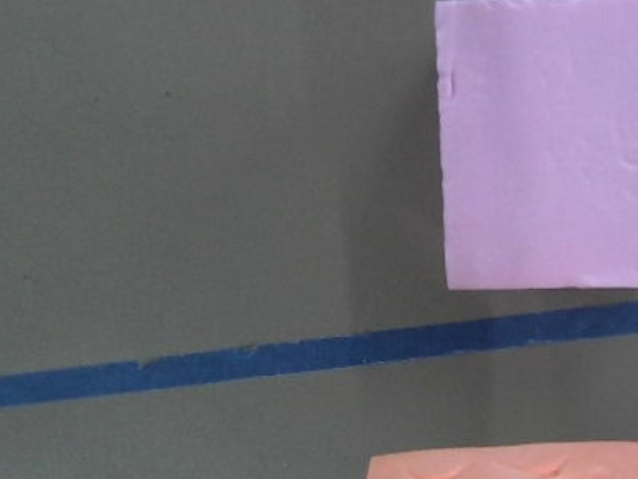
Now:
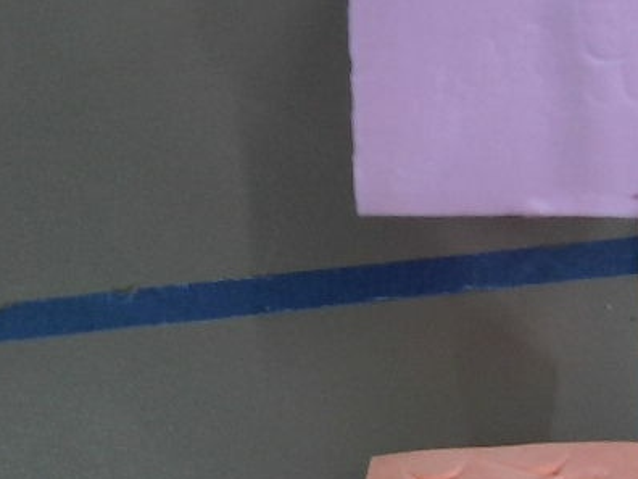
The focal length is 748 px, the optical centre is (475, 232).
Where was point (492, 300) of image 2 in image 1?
[552, 353]
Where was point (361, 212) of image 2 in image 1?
[450, 287]
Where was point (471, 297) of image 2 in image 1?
[534, 350]
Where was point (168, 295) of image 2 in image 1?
[282, 351]
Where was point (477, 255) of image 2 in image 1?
[539, 314]
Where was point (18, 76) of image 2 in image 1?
[167, 175]
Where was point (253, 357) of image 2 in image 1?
[352, 402]
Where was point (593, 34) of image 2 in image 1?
[628, 146]
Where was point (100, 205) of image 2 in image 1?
[229, 277]
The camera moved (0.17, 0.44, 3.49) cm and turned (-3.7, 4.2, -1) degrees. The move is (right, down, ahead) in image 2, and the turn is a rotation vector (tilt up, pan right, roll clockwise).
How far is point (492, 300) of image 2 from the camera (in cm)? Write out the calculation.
In image 1: (552, 353)
Lens distortion: small
Without the rotation = (552, 353) rotated by (3.7, -4.2, 1) degrees = (495, 304)
Shift in y = 304 - 300 = 4 px, too small to triangulate
Depth: about 18.9 cm
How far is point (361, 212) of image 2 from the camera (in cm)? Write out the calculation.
In image 1: (450, 287)
Lens distortion: small
Without the rotation = (450, 287) rotated by (3.7, -4.2, 1) degrees = (394, 238)
Shift in x = 394 - 361 = 33 px
Pixels from centre = 394 - 475 = -81 px
Depth = (focal length * move right - pixels from centre * move ahead) / shift = (748 * 0.17 - (-81) * 3.49) / 33 = (127.16 - (-282.69)) / 33 = 409.85 / 33 = 12.4 cm
